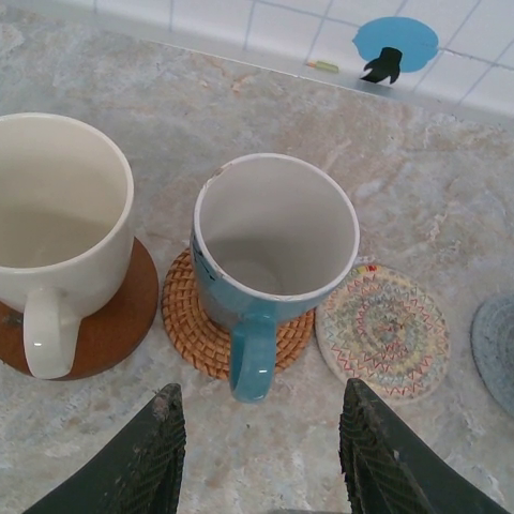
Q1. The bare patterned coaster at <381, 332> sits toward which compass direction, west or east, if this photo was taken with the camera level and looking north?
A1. East

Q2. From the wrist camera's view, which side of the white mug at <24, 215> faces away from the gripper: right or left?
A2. Left

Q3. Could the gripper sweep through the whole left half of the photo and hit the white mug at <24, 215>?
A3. Yes

